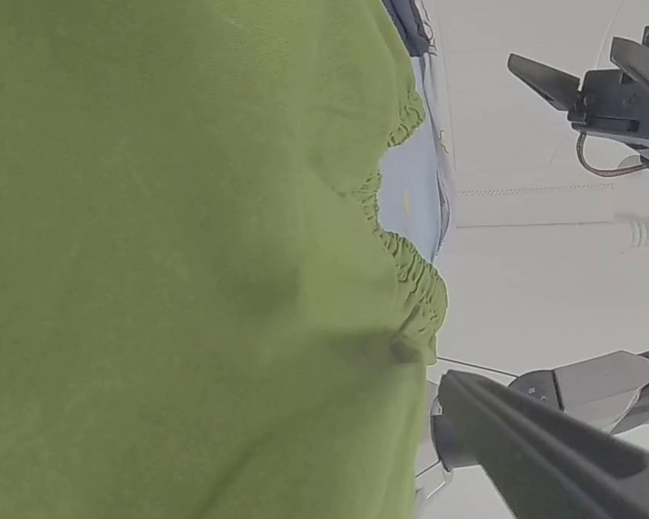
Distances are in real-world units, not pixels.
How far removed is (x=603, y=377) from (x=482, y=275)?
0.468 m

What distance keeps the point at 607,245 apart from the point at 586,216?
2.95 inches

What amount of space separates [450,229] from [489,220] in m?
0.082

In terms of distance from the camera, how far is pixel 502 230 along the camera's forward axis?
0.815 metres

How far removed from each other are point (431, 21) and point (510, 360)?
2.380 feet

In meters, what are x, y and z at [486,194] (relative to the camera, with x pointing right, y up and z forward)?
(0.336, 0.125, 0.805)

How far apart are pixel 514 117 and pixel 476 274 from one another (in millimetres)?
328

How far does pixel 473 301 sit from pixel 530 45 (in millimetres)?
534

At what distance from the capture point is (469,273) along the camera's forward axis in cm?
85.4

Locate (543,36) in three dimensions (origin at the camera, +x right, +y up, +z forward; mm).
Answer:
(449, 414, 674)

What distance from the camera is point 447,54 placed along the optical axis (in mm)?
749

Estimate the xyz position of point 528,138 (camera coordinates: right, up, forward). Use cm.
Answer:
(41.4, 22.6, 74.4)

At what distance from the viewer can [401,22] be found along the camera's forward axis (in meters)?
0.419

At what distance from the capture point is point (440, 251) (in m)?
0.863

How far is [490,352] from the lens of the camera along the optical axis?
871 millimetres

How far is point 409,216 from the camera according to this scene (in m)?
0.531

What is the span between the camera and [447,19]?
0.725 m

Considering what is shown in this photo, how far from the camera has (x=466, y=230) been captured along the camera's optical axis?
839mm
